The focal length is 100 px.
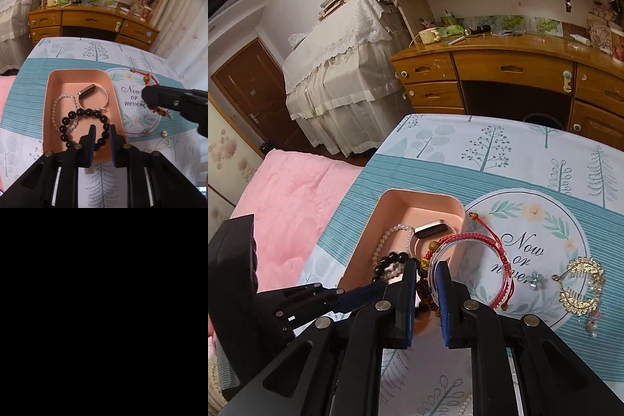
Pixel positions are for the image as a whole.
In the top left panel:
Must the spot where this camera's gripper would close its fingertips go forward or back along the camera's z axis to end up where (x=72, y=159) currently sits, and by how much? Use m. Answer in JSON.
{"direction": "back", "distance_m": 0.070}

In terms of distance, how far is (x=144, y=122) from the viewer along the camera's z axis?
8.77 inches

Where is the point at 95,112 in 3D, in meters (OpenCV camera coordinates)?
(-0.016, 0.015, 0.184)

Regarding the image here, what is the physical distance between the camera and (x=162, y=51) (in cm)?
63.1

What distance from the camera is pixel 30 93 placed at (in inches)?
7.37

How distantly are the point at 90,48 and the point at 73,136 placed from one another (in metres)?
0.29

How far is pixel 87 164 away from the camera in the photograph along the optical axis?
6.7 cm

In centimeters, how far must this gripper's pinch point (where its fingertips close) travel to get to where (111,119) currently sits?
7.4

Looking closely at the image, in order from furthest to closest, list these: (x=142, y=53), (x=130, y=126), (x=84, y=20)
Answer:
(x=84, y=20) > (x=142, y=53) > (x=130, y=126)

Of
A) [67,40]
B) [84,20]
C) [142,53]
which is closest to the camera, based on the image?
[67,40]

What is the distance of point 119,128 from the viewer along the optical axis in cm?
16.5

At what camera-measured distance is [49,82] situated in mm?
168

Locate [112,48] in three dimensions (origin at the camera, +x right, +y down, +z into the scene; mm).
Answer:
(35, -213, 336)

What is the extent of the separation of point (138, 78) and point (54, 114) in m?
0.26

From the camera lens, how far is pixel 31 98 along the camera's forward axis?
0.18 meters

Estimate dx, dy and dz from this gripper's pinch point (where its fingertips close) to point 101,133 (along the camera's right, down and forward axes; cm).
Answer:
(-0.4, 2.8, 5.7)

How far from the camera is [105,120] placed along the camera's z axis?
7.32 inches

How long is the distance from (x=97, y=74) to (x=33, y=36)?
95.6cm

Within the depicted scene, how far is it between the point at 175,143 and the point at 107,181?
213 millimetres

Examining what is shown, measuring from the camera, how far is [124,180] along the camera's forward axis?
153 millimetres

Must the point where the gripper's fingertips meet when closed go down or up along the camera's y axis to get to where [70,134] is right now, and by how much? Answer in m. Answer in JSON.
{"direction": "down", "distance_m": 0.029}

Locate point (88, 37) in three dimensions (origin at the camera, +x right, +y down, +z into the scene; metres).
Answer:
(-0.136, -0.576, 0.713)

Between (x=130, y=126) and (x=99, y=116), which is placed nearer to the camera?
(x=99, y=116)

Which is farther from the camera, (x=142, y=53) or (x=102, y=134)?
(x=142, y=53)

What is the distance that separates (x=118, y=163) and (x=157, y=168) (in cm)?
3.1

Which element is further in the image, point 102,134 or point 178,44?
point 178,44

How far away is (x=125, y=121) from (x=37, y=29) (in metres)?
1.01
